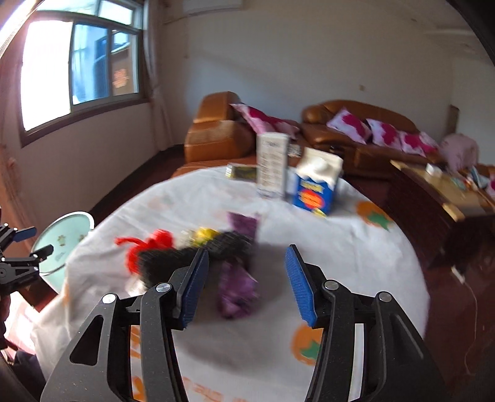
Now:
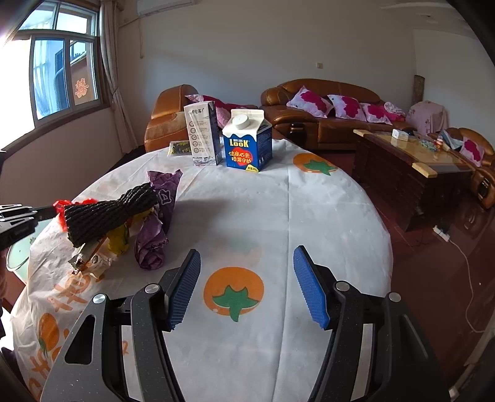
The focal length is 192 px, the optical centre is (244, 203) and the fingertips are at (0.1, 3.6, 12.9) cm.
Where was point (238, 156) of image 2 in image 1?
[307, 197]
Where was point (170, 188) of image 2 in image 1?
[253, 235]
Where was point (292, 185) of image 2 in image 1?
[359, 239]
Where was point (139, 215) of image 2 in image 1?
[220, 261]
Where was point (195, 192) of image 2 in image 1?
[268, 233]
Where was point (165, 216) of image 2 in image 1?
[246, 264]
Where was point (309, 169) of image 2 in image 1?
[371, 222]
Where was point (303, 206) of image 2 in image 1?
[369, 265]
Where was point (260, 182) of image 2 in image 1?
[330, 231]
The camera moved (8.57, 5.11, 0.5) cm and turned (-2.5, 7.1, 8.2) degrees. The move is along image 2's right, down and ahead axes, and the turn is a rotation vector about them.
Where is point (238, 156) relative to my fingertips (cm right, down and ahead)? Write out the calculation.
Same point in image 1: (307, 197)
Lens distortion: too large to triangulate
Depth by eye ≈ 35.7 cm
Right of the camera ≈ -1.3 cm
Down from the camera ≈ -9.0 cm
Offset = (right, down, depth) - fingertips = (-1.3, -9.0, 35.7) - (0.1, 3.6, 12.9) = (-1.4, -12.6, 22.8) cm
Is that point where the fingertips would close? no
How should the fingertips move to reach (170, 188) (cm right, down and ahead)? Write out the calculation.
Same point in image 1: (253, 235)
Lens distortion: too large to triangulate
Depth by eye ≈ 24.6 cm
Right of the camera ≈ -10.2 cm
Down from the camera ≈ -1.9 cm
Offset = (right, down, depth) - fingertips = (-10.2, -1.9, 24.6) - (0.1, 3.6, 12.9) = (-10.3, -5.5, 11.7) cm
Is that point where the fingertips would close? no
